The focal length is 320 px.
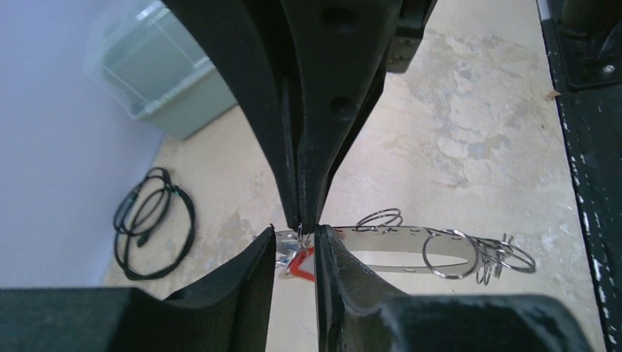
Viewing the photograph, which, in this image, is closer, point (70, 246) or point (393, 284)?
point (393, 284)

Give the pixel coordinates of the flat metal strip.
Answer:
(411,235)

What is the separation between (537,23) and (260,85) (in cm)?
50.8

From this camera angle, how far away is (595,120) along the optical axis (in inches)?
13.41

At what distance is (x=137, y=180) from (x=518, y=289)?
27.52 inches

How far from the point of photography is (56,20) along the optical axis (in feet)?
1.84

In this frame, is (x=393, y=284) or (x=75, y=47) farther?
(x=75, y=47)

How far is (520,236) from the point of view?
32.4 cm

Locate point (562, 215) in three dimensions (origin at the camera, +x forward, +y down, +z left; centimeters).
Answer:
(31.6, 3.8, -25.0)

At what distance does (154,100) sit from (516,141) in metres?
0.56

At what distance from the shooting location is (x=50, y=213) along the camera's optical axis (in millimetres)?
535

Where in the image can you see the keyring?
(445, 255)

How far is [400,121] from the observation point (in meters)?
0.45

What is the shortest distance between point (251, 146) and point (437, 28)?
366 mm

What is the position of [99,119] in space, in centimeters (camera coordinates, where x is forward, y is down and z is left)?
(61.4, -11.6, 42.6)

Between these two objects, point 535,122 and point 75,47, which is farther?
point 75,47

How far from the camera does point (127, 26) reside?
1.612ft

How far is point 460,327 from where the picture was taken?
0.03 metres

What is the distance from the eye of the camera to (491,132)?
38.8 centimetres
